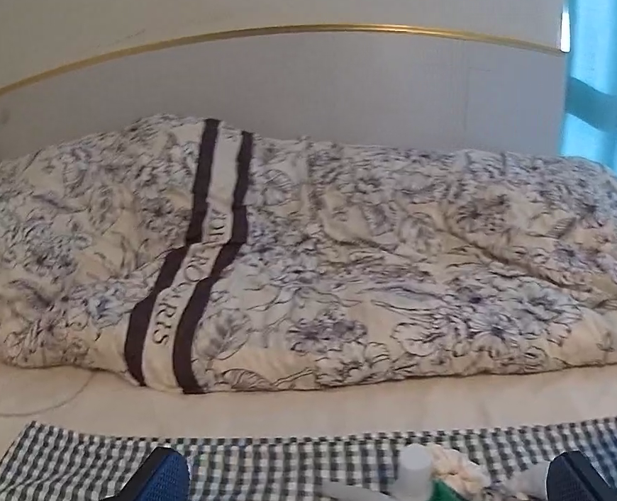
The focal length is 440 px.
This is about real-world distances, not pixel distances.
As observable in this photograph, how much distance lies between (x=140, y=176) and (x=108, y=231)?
0.13m

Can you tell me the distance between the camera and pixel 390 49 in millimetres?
1190

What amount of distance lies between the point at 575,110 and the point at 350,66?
0.79 m

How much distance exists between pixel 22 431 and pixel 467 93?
4.466ft

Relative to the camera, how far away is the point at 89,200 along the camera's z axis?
2.814 feet

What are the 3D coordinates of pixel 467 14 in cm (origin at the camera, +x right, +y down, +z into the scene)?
(44.4, -74.2, 113.1)

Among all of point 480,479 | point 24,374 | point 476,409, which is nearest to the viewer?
point 480,479

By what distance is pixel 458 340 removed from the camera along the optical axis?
0.59 metres

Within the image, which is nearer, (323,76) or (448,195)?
(448,195)

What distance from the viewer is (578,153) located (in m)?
1.32

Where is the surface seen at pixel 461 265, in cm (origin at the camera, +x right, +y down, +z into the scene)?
(28.1, 2.3, 77.6)

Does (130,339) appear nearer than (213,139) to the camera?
Yes

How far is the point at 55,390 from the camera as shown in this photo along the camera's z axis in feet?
2.10

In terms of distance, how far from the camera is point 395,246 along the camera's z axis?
84.6cm

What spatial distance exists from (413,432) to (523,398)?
18.0 cm

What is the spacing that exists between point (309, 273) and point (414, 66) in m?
0.78

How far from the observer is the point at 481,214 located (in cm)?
81.9

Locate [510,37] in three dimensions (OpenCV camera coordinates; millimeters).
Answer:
(588, -694, 1141)

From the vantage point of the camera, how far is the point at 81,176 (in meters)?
0.87

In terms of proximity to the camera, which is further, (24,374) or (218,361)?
(24,374)

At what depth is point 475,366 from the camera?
58.6cm

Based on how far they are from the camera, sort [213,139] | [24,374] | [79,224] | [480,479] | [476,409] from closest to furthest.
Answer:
1. [480,479]
2. [476,409]
3. [24,374]
4. [79,224]
5. [213,139]

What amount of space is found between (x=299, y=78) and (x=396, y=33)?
1.031ft
